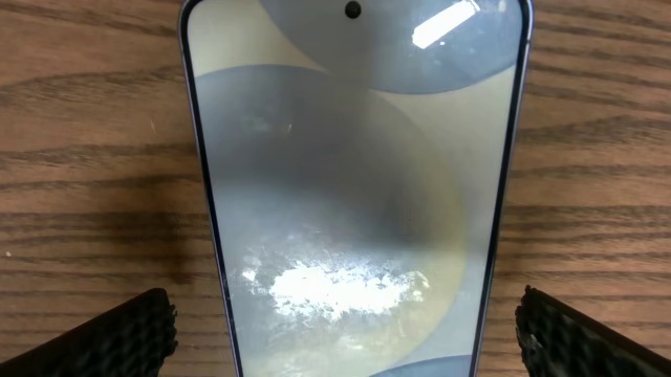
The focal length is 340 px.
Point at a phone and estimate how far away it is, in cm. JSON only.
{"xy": [354, 94], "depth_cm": 7.7}
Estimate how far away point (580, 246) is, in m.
0.101
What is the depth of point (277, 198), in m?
0.085
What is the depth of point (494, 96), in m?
0.076
